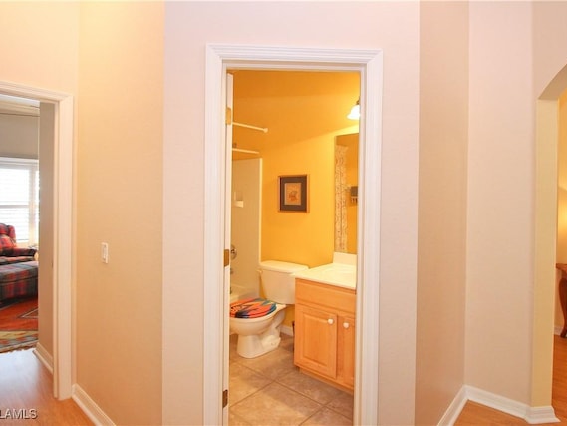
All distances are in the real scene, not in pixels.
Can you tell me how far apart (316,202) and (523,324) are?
1810 mm

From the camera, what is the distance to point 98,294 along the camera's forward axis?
2.05 m

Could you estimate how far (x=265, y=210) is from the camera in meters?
3.65

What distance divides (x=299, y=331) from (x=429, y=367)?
1.06 meters

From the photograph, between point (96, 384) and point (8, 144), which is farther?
point (8, 144)

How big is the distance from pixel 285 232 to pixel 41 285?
221cm

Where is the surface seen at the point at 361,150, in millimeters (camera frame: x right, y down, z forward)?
(380, -306, 1642)

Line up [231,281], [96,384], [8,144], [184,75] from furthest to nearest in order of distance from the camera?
[8,144] > [231,281] > [96,384] > [184,75]

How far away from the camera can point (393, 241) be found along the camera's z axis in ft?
5.41

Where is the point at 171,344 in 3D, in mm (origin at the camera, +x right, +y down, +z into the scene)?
(-533, 630, 1623)

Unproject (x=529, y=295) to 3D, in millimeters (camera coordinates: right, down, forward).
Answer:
(1576, 529, 2143)

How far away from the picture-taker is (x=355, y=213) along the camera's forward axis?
9.62 ft

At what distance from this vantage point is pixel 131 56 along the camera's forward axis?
70.8 inches

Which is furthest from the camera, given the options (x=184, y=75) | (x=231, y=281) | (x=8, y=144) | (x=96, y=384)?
(x=8, y=144)

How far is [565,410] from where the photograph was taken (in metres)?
2.20

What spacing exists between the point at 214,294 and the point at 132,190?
0.71 m

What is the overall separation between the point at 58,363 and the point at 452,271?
2.64 m

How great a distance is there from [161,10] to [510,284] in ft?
8.47

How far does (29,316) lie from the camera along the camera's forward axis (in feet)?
13.2

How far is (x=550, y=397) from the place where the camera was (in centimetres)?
212

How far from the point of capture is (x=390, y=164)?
5.36ft

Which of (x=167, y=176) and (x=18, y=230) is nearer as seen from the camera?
(x=167, y=176)

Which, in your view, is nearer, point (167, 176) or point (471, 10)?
point (167, 176)
